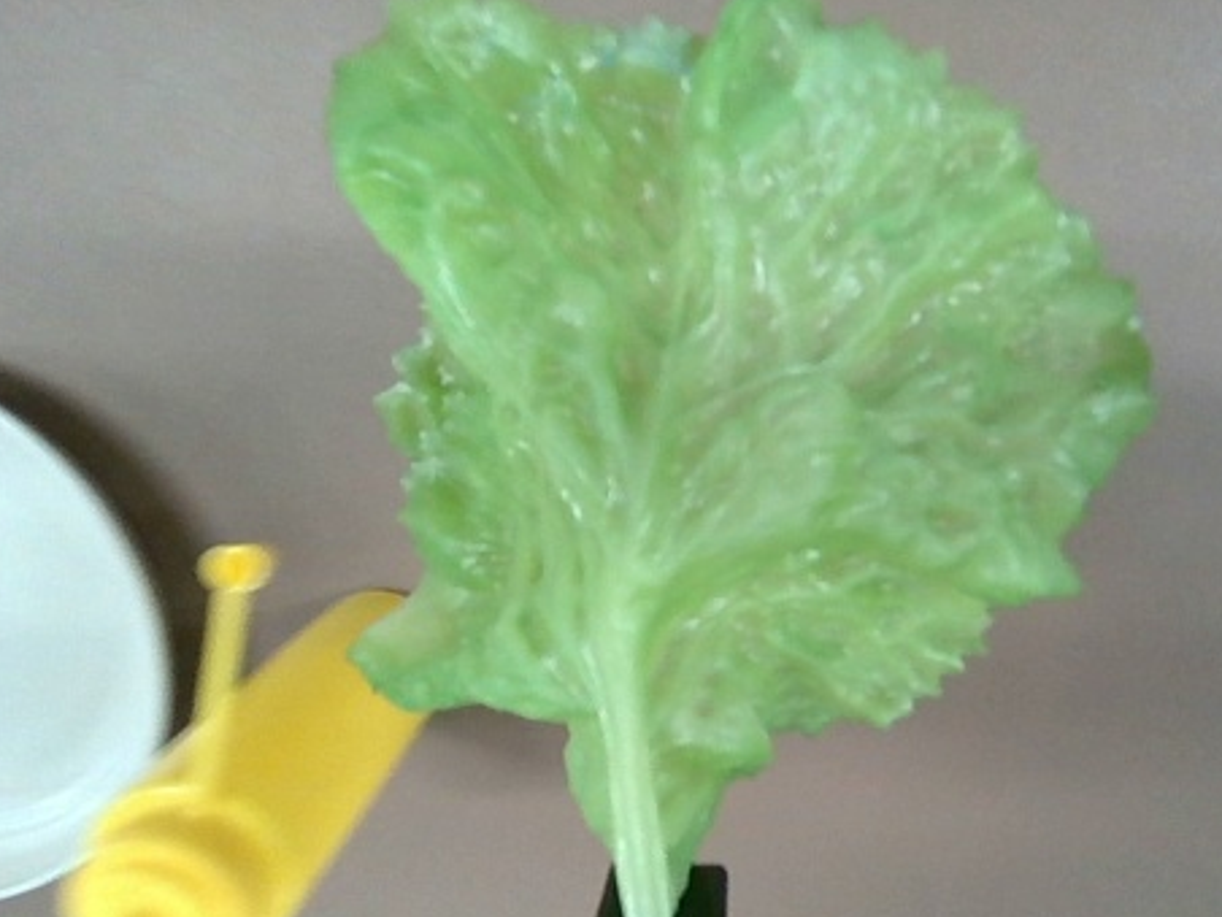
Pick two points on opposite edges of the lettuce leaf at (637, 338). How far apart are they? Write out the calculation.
Real span ~ 12.1 cm
Edge pixels: (371, 49), (945, 672)
Span in the image = sqrt((945 - 371)**2 + (672 - 49)**2) = 847 px
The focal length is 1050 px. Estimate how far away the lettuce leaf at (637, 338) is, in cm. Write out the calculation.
Distance = focal length * real span / span in the image = 1050 * 12.1 / 847 = 15.0 cm
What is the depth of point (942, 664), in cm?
15.8
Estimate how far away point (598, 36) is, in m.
0.15
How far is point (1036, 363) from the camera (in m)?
0.15
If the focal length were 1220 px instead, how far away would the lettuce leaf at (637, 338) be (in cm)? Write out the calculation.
Distance = focal length * real span / span in the image = 1220 * 12.1 / 847 = 17.4 cm
